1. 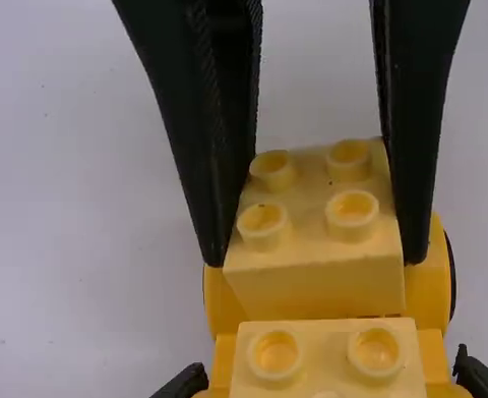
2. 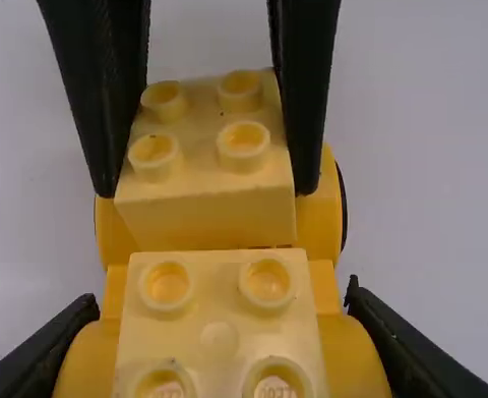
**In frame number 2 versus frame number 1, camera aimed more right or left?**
right

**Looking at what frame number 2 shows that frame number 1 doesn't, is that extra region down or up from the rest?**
down

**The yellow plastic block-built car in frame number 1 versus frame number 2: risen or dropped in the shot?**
dropped

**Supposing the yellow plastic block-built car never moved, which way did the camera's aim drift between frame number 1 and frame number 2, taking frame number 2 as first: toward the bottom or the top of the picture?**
the top

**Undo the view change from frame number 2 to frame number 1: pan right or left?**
right

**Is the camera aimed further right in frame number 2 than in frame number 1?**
yes

